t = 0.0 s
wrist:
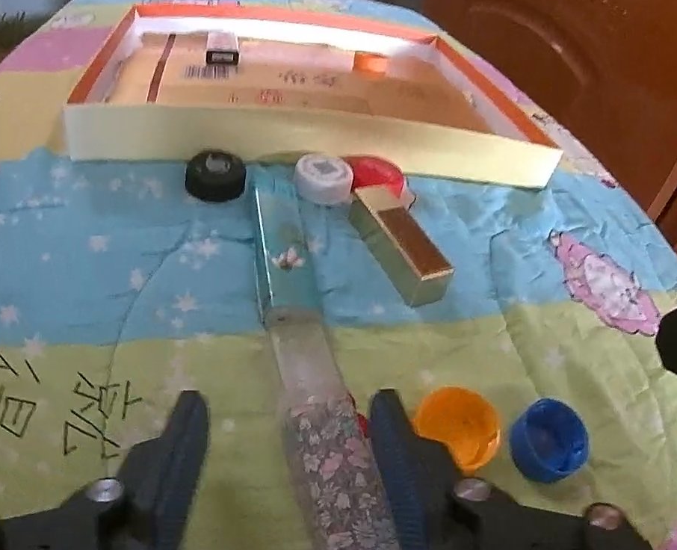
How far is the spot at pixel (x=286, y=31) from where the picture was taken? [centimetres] 38.8 cm
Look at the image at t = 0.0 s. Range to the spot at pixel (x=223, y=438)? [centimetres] 13.2 cm
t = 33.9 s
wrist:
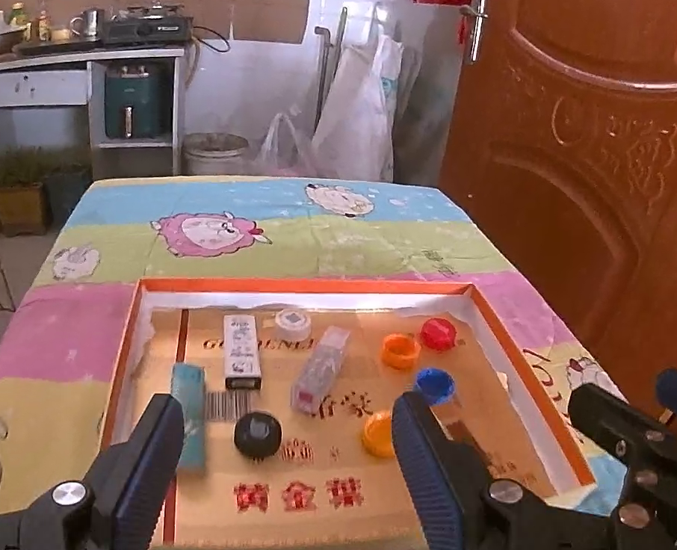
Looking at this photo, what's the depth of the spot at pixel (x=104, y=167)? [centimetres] 160.1 cm
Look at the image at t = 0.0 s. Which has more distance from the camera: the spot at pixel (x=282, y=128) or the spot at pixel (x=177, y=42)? The spot at pixel (x=177, y=42)
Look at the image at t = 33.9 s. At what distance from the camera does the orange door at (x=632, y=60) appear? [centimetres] 55.6 cm
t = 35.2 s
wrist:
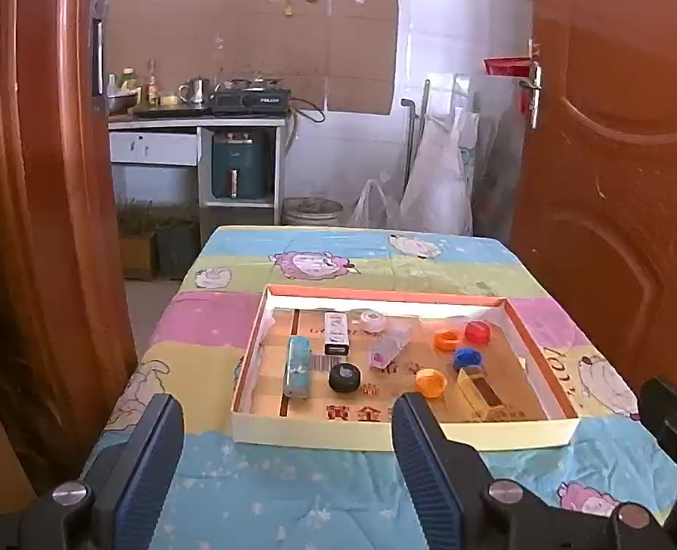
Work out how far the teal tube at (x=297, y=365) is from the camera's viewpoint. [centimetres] 43.0 cm
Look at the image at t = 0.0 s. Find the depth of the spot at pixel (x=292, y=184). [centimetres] 22.9 cm
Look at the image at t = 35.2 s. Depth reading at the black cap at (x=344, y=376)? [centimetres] 42.1 cm
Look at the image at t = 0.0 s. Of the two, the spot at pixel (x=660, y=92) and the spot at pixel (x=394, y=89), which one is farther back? The spot at pixel (x=660, y=92)
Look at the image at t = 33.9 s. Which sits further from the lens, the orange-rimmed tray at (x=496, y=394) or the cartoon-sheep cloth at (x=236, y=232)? The cartoon-sheep cloth
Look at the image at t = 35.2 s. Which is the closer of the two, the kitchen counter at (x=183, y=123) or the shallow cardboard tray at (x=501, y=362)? The shallow cardboard tray
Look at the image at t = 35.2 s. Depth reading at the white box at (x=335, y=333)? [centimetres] 48.3 cm
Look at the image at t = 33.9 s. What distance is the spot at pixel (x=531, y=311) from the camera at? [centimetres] 46.5 cm
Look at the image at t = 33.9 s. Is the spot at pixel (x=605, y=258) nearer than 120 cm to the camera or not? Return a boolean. True
